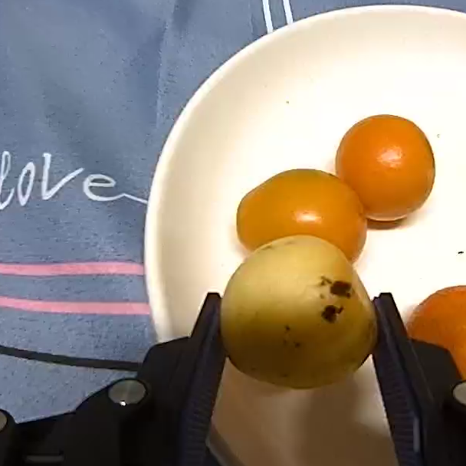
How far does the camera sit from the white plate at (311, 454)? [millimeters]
120 millimetres or so.
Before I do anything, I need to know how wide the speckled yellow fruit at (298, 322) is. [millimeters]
Around 34 millimetres, I'd say.
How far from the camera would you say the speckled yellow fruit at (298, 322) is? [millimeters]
Approximately 95 millimetres.
